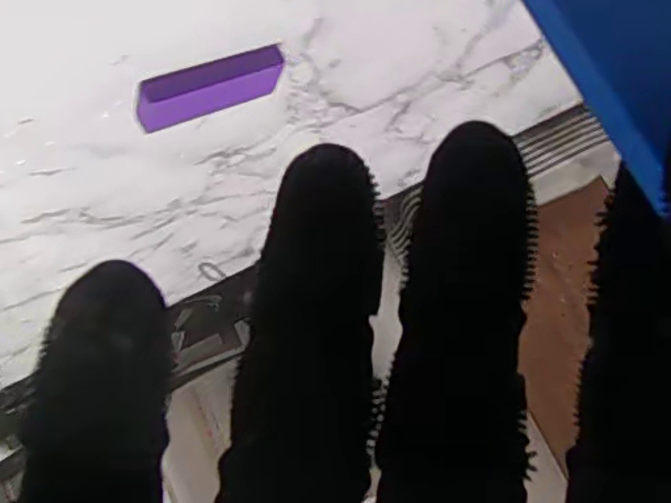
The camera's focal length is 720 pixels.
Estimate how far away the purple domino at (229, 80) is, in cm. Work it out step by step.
True span ≈ 4.5 cm
Edge pixels: (136, 110), (284, 64)
Apparent span = √((284 − 136)² + (110 − 64)²) = 155 px
Distance = focal length × true span ÷ apparent span = 720 × 4.5 ÷ 155 = 20.9 cm
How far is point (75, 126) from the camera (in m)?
0.20
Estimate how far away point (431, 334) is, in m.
0.10
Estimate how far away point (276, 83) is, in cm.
22.8
